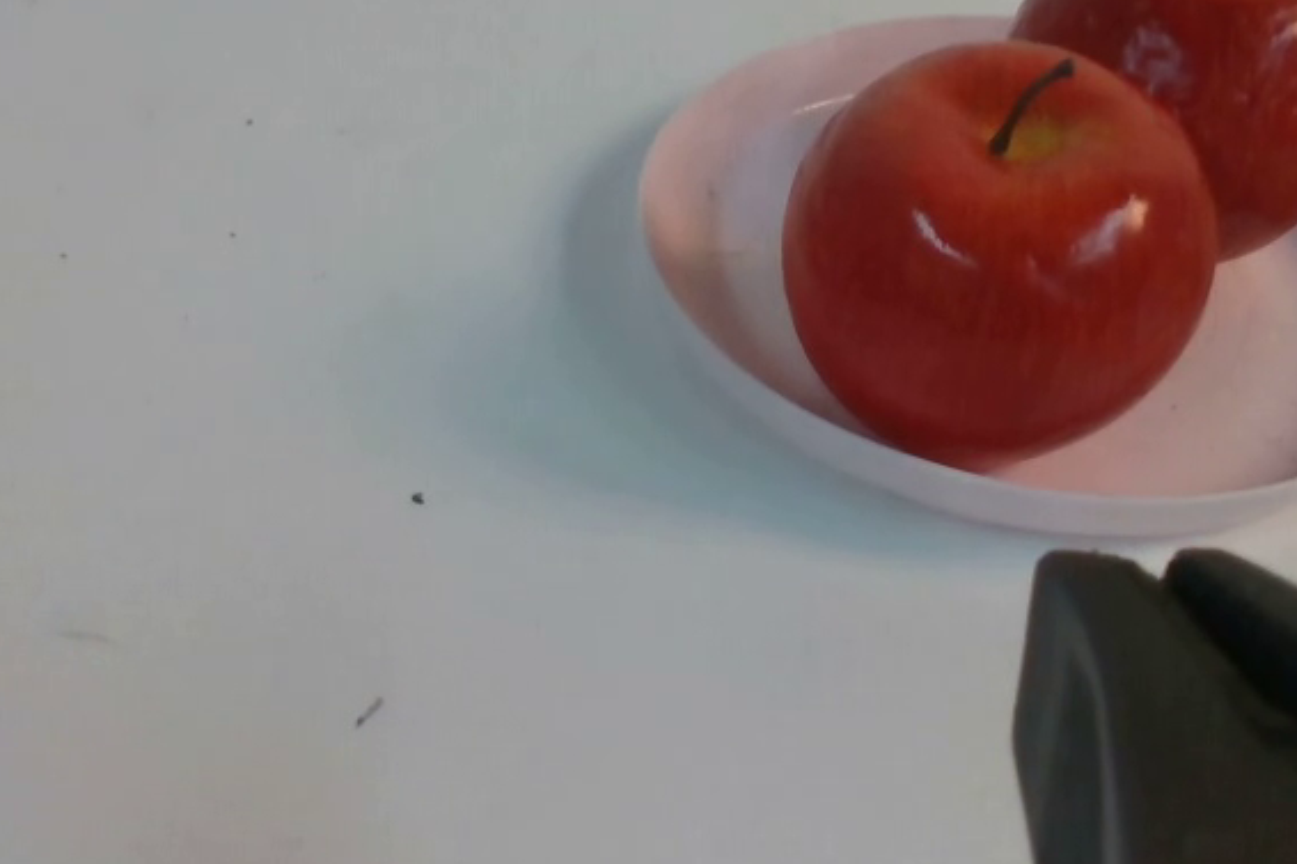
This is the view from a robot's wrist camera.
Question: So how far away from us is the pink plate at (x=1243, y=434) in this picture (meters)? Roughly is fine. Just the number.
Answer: 0.29

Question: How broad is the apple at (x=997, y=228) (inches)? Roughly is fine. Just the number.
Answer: 3

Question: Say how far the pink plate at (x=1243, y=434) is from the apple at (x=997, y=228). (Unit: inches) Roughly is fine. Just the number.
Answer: 4

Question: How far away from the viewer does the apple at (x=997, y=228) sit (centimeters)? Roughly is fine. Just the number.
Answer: 24

